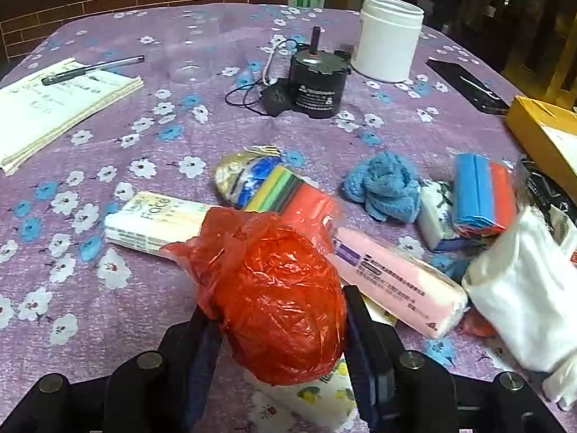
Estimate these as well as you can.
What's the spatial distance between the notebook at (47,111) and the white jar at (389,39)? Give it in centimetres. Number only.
42.0
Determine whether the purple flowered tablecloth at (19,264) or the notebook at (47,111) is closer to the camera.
purple flowered tablecloth
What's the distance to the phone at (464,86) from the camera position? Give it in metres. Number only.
0.452
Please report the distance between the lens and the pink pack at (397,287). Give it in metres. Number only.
0.153
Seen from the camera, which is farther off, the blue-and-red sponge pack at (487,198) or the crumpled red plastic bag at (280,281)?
blue-and-red sponge pack
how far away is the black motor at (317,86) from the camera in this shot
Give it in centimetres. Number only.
31.7
